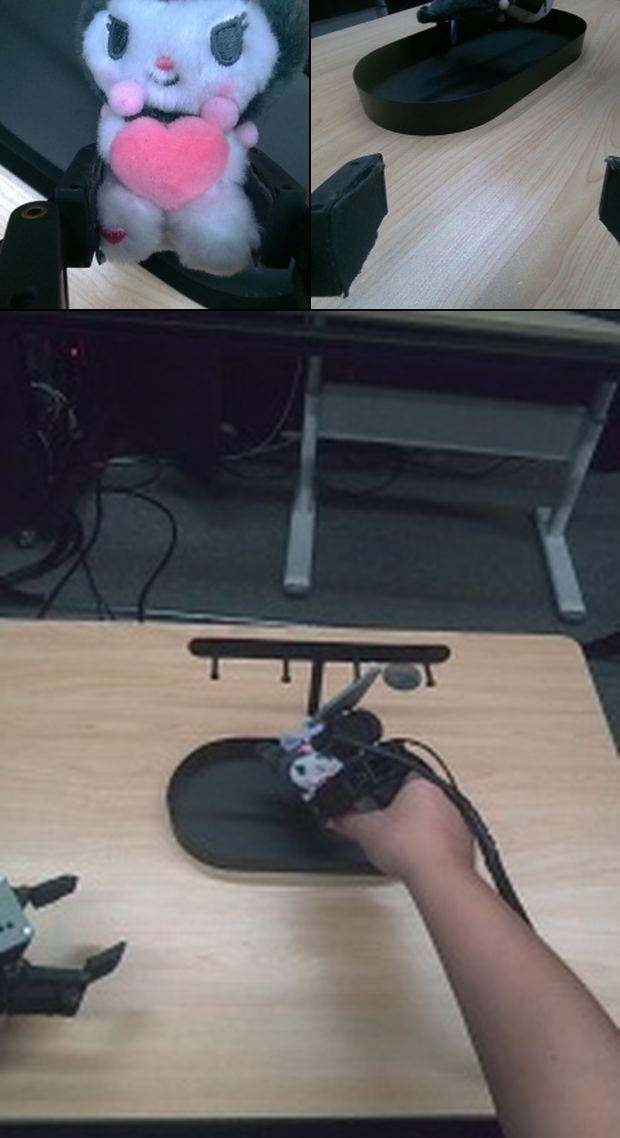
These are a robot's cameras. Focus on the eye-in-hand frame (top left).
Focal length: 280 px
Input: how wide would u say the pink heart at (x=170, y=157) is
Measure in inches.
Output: 1.1
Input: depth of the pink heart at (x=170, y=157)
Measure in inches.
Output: 2.4
